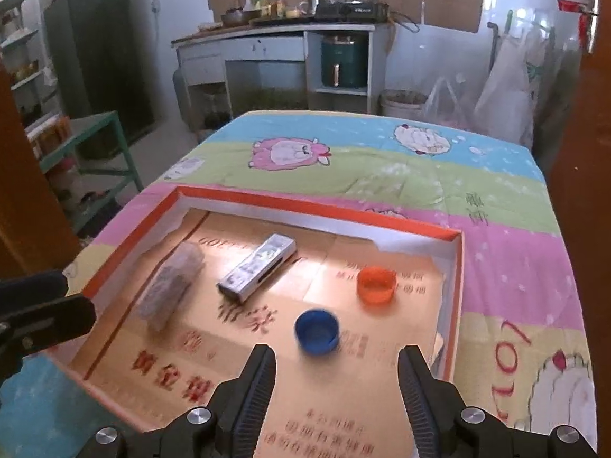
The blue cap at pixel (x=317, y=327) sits 0.219 metres from the camera.
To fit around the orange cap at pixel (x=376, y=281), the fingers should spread 0.030 metres.
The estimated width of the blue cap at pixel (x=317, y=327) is 0.030 metres.
